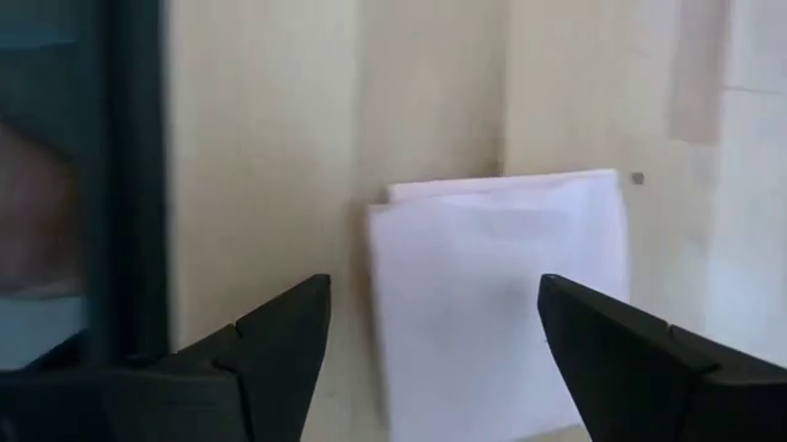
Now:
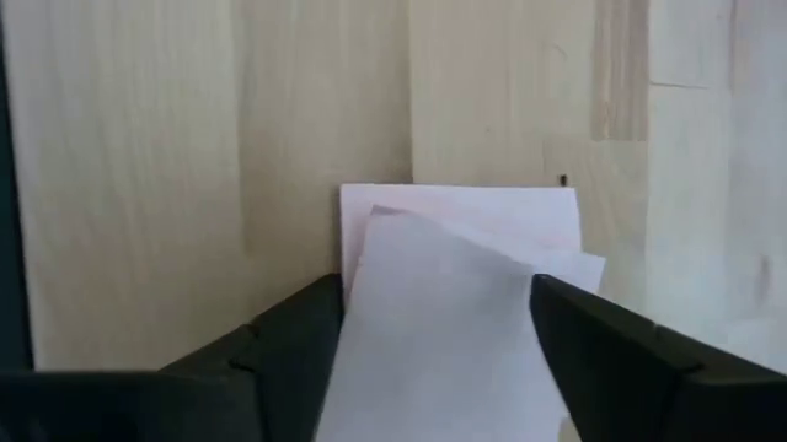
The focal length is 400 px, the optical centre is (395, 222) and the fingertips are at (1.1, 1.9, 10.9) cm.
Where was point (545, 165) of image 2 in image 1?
[623, 162]
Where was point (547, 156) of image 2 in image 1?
[625, 155]
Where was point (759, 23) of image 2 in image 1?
out of view
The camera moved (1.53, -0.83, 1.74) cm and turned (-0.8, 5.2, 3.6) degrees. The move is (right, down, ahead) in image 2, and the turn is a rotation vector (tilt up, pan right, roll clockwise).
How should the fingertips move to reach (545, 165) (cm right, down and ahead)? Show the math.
Match in image 1: (623, 162)
Lens distortion: small
Corrected for the turn = (623, 162) rotated by (0.8, -5.2, -3.6) degrees = (574, 147)
Disparity in x = 574 − 545 = 29 px
Pixels from centre = 574 − 395 = 179 px
Depth = (focal length × move right − pixels from centre × move ahead) ÷ disparity = (400 × 1.53 − 179 × 1.74) ÷ 29 = (612 − 311.46) ÷ 29 = 300.54 ÷ 29 = 10.4 cm
Right of the camera = (x − centre x) × depth ÷ focal length = (545 − 395) × 10.4 ÷ 400 = 3.9 cm
Down from the camera = (y − centre y) × depth ÷ focal length = (165 − 222) × 10.4 ÷ 400 = -1.5 cm
Offset = (right, down, depth) − fingertips = (3.9, -1.5, 10.4) − (1.1, 1.9, 10.9) = (2.8, -3.4, -0.5) cm
Would the fingertips close on that exact spot? no
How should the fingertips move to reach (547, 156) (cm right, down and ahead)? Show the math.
Match in image 1: (625, 155)
Lens distortion: small
Corrected for the turn = (625, 155) rotated by (0.8, -5.2, -3.6) degrees = (575, 140)
Disparity in x = 575 − 547 = 28 px
Pixels from centre = 575 − 395 = 180 px
Depth = (focal length × move right − pixels from centre × move ahead) ÷ disparity = (400 × 1.53 − 180 × 1.74) ÷ 28 = (612 − 313.2) ÷ 28 = 298.8 ÷ 28 = 10.7 cm
Right of the camera = (x − centre x) × depth ÷ focal length = (547 − 395) × 10.7 ÷ 400 = 4.1 cm
Down from the camera = (y − centre y) × depth ÷ focal length = (156 − 222) × 10.7 ÷ 400 = -1.8 cm
Offset = (right, down, depth) − fingertips = (4.1, -1.8, 10.7) − (1.1, 1.9, 10.9) = (3.0, -3.7, -0.2) cm
Would the fingertips close on that exact spot? no
